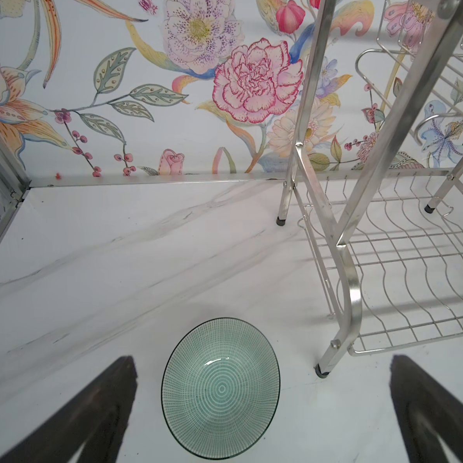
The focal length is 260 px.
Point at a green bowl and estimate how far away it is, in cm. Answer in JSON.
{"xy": [221, 374], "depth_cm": 29.5}
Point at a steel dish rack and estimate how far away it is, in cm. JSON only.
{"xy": [414, 241], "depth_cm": 47.5}
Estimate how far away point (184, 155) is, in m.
0.526
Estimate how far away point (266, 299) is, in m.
0.375
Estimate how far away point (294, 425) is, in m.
0.286
